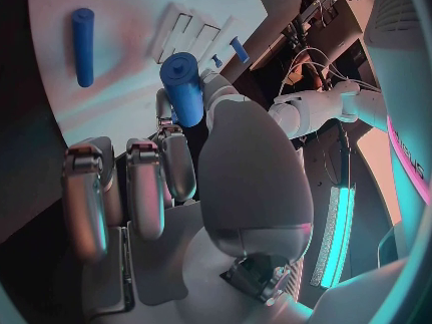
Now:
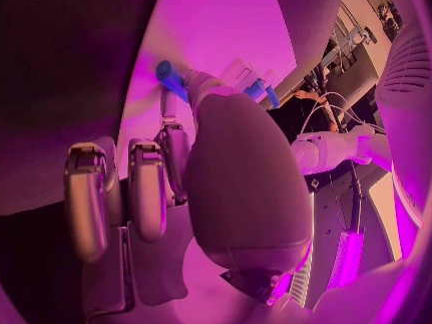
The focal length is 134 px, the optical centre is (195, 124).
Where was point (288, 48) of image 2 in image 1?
out of view
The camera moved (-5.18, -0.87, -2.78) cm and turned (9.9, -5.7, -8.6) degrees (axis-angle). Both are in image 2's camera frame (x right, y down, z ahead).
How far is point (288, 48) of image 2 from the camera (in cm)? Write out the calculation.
Same point in image 1: out of view, so can't triangulate
Depth by eye ≈ 19.2 cm
